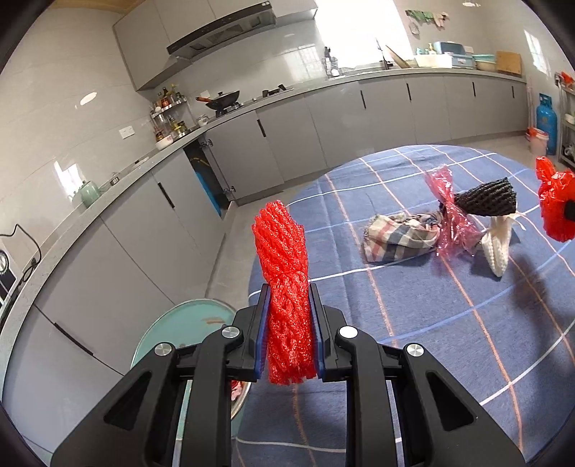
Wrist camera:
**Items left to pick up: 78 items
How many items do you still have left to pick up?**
78 items

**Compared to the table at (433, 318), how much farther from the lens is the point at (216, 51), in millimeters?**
approx. 1360 mm

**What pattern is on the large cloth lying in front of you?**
It has a grid of thin white and orange-brown lines on a blue background.

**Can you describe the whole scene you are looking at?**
I'm in a room that looks like a kitchen, with grey cabinets and a long counter running along the walls. In front of me is a surface covered with a blue checked cloth, with a few crumpled items on it, and a shiny red crinkled item is between my black gripper fingers. A pale green round tub sits to the lower left.

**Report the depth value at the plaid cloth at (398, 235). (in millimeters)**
approx. 230 mm

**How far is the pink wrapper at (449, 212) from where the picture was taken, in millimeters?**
approx. 201 mm

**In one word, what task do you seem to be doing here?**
Tidying

